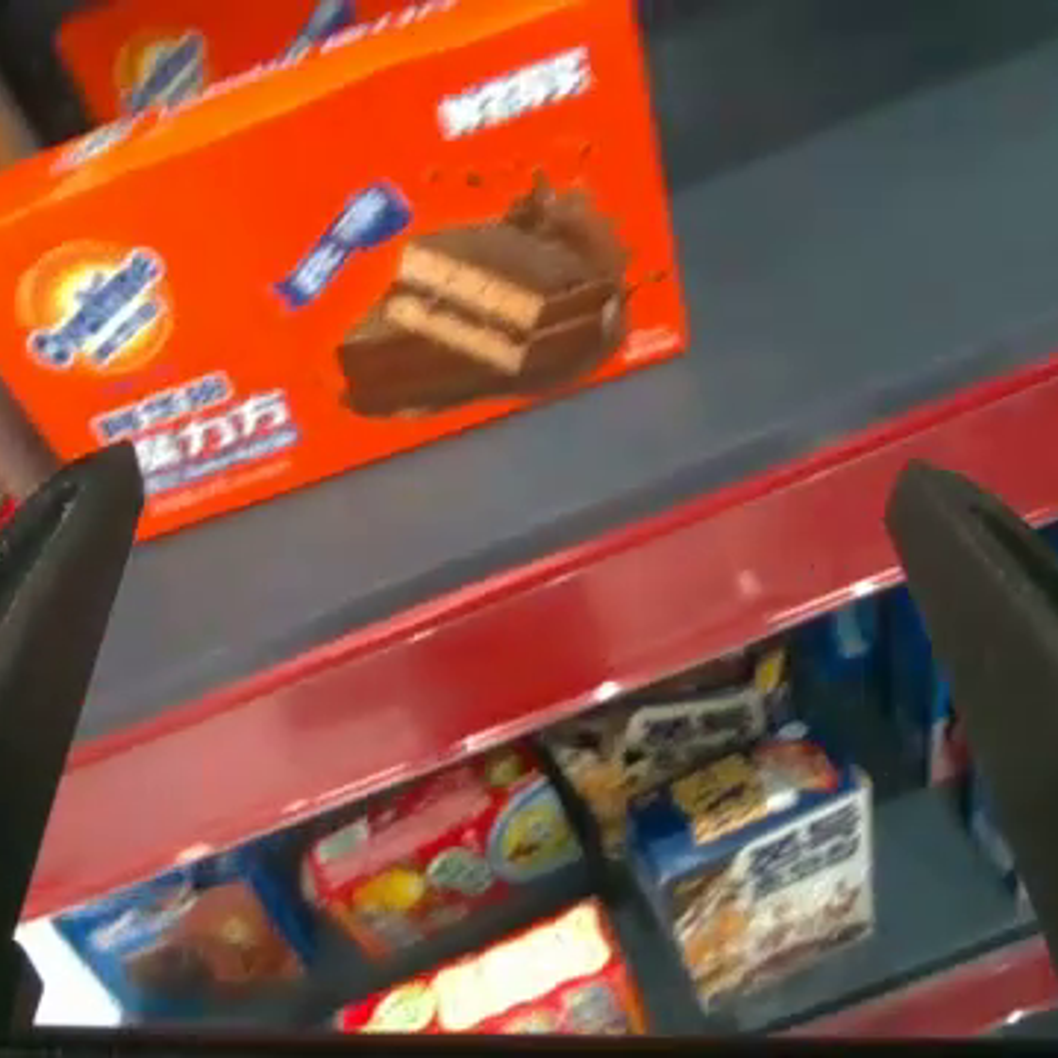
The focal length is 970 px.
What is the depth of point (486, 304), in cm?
25.2
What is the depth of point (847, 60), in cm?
37.0
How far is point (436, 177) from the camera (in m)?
0.23
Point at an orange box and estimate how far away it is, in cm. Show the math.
Position in the image: (351, 265)
Opposite edges: (0, 375), (656, 141)
Size in pixels = sqrt((656 - 0)**2 + (375 - 141)**2) = 696 px
Actual size ~ 17.1 cm
Distance = focal length * actual size / size in pixels = 970 * 17.1 / 696 = 23.8 cm
